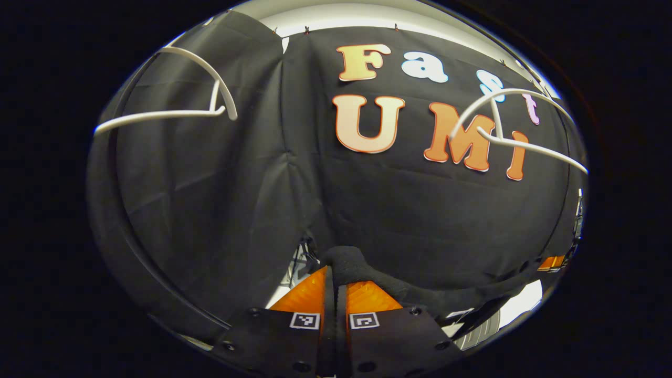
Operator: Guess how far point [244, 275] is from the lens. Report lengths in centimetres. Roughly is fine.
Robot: 68
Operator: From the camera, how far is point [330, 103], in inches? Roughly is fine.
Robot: 31
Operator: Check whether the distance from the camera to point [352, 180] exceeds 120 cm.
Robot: no
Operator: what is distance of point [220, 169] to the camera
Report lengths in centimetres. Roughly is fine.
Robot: 54
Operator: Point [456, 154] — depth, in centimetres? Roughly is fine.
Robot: 63
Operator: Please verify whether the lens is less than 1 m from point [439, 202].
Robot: yes
